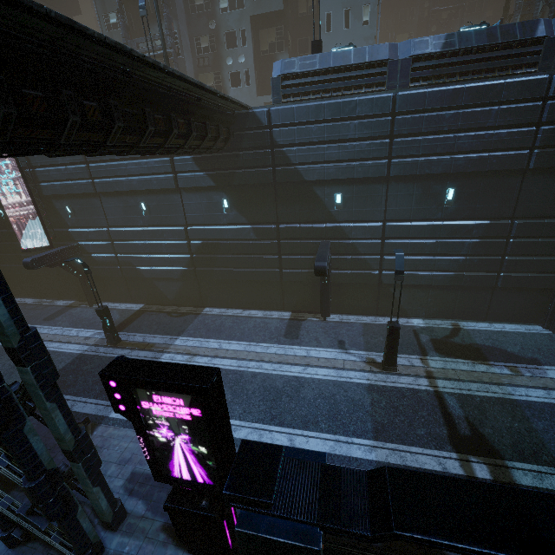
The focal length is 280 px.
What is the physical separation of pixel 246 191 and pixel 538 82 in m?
13.8

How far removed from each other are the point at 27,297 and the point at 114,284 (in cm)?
984

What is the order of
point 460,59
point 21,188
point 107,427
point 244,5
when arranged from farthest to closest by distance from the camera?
point 244,5 → point 21,188 → point 460,59 → point 107,427

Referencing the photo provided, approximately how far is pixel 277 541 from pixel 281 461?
119 cm

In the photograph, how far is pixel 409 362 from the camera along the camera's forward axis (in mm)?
13531

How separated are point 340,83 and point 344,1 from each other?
52.7ft

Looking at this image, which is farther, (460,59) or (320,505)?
(460,59)

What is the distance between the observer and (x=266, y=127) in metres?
14.6

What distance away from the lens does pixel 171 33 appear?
23828 mm

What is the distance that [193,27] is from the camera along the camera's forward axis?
25359mm

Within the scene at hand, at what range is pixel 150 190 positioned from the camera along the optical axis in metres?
17.3

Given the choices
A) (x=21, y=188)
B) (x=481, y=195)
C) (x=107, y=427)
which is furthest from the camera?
(x=21, y=188)

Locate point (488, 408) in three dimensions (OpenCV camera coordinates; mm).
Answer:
(8311, 5137, 10922)

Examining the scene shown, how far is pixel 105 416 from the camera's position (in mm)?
11836

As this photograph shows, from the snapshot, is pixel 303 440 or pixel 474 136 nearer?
pixel 303 440

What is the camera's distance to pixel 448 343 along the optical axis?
14.6 metres

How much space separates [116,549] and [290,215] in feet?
49.0

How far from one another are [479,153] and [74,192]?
23.7 meters

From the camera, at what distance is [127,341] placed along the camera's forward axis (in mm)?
16844

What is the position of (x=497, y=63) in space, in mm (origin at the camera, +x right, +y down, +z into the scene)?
(9389, -9129, 11852)

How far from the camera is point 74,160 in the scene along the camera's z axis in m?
17.5

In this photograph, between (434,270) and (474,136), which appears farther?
(434,270)

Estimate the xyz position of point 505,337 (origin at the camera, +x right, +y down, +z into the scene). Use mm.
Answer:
(12080, 3198, 14727)
